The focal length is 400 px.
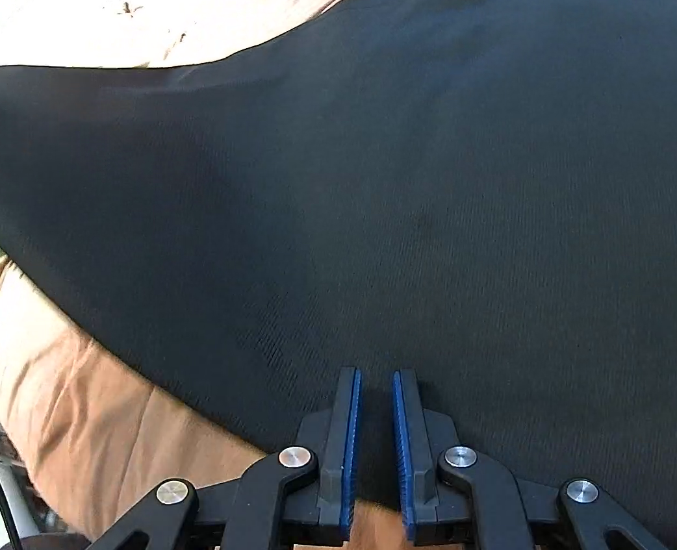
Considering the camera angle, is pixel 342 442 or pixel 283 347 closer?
pixel 342 442

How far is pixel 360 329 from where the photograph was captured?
148 millimetres

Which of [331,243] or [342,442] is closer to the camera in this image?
[342,442]

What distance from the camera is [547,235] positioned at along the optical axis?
0.13 meters

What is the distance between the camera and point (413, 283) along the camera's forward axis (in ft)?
0.49

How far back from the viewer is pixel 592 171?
0.437 feet

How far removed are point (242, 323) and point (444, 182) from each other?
100 millimetres

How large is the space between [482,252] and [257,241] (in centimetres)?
9.5

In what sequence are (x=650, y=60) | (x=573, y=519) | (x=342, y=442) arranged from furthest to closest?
(x=650, y=60) > (x=342, y=442) > (x=573, y=519)

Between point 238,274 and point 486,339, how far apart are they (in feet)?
0.34

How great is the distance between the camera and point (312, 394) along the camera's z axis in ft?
0.47

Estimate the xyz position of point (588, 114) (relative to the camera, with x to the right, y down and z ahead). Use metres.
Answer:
(0.107, -0.071, 0.141)

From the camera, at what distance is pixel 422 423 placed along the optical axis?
0.311ft

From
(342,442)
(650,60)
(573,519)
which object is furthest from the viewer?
(650,60)

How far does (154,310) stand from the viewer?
0.546ft

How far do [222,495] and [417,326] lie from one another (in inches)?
3.58

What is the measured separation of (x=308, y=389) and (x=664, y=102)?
0.656 ft

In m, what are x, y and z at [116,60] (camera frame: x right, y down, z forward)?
(-0.474, -0.442, 0.663)

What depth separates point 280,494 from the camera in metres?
0.07

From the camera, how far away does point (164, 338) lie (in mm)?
160

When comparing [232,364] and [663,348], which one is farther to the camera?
[232,364]

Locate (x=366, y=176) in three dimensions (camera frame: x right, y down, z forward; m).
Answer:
(0.012, -0.044, 0.174)

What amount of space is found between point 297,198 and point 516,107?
10.9 centimetres
